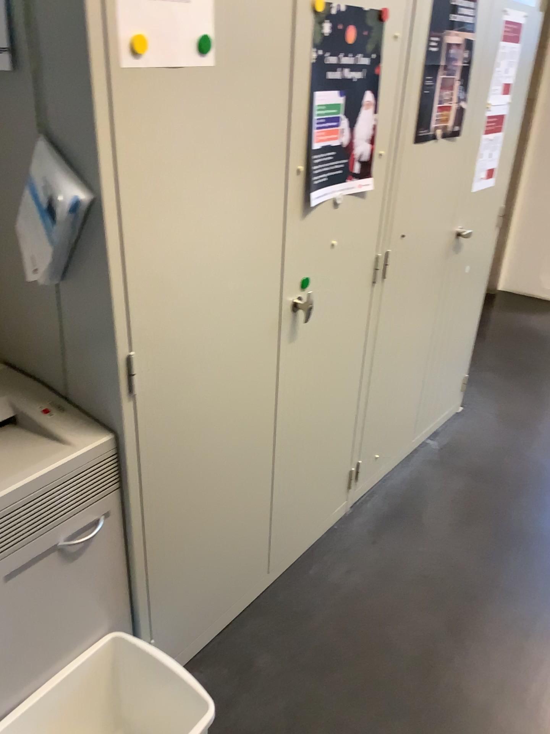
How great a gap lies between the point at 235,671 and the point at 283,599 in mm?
285

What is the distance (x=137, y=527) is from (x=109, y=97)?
884mm

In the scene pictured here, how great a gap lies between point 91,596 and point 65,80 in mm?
1027

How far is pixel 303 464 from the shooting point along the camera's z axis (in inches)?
75.6

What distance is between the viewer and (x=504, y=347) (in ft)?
12.3

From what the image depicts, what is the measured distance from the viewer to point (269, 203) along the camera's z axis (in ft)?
4.50

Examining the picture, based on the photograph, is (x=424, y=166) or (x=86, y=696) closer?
(x=86, y=696)

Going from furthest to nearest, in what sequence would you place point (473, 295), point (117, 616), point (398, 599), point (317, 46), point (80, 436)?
1. point (473, 295)
2. point (398, 599)
3. point (117, 616)
4. point (317, 46)
5. point (80, 436)

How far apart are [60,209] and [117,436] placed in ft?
1.55

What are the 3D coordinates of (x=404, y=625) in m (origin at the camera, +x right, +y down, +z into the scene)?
(0.39, 0.80, 1.83)

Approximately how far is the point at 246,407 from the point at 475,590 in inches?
40.7

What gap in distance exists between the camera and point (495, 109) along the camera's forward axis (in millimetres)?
2318

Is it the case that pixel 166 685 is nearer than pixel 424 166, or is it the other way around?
pixel 166 685

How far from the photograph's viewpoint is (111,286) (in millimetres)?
1094

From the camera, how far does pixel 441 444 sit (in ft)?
8.94

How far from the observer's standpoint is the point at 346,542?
214 centimetres

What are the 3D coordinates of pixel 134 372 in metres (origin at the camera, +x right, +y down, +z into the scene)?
(-0.28, 0.03, 1.21)

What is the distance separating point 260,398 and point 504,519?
1236 mm

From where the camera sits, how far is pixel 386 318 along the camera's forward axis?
81.9 inches

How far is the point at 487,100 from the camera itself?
2.08 m

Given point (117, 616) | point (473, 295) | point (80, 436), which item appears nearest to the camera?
point (80, 436)

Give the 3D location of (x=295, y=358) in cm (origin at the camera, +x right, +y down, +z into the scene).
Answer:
(6, 0, 167)

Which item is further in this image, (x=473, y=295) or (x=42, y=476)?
(x=473, y=295)
